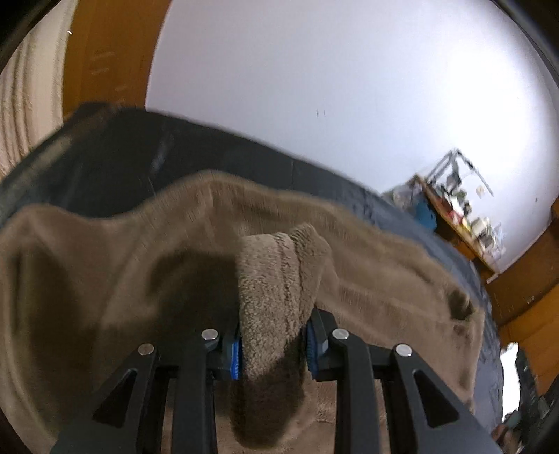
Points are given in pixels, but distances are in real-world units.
distance between the spot at (x=172, y=95) and the spot at (x=248, y=196) - 154.7 centimeters
the spot at (x=294, y=93) range from camera - 114.0 centimeters
farther object (the spot at (x=277, y=188) | the spot at (x=172, y=95)) - the spot at (x=172, y=95)
